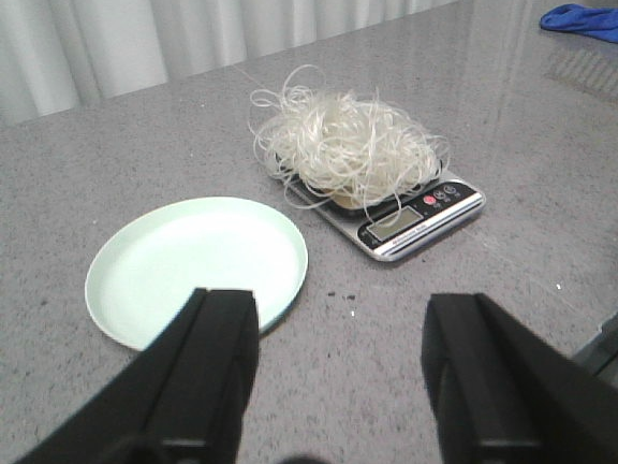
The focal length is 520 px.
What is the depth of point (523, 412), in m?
0.081
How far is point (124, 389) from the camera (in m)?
0.079
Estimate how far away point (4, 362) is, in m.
0.397
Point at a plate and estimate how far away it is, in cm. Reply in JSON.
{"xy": [208, 243], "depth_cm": 49.5}
